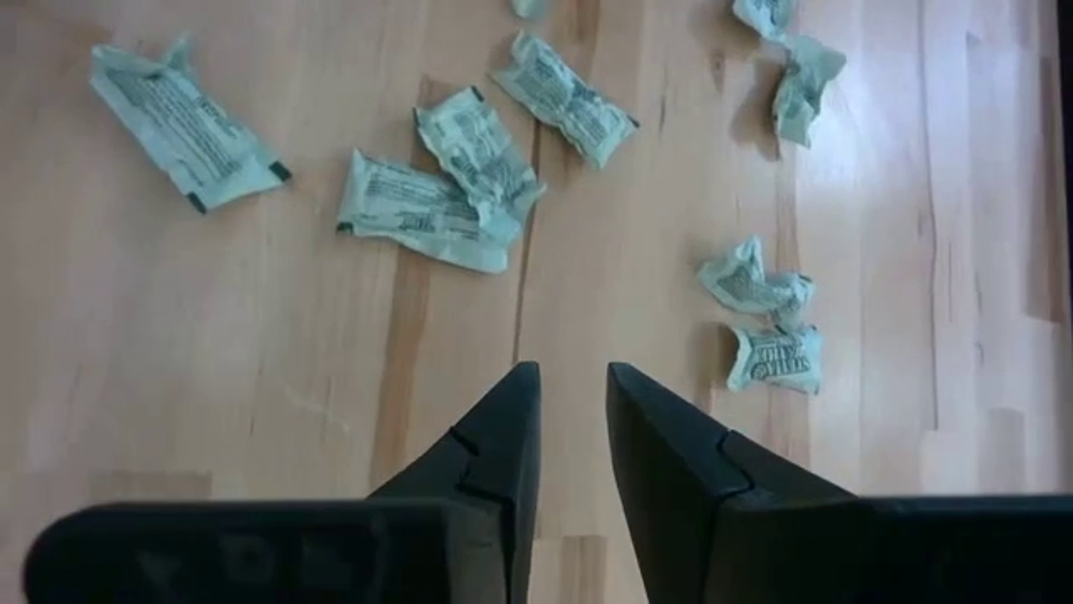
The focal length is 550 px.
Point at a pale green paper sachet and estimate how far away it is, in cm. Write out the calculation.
Pixel: (213, 158)
Opposite edges: (145, 150), (208, 100)
Size in the image = √((208 - 145)² + (150 - 100)²) = 80 px
Actual size ≈ 2.2 cm
Distance from the camera = focal length × actual size / size in the image = 550 × 2.2 / 80 = 15.1 cm
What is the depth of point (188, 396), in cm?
15.4
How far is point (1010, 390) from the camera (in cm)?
29.9
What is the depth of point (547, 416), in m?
0.195
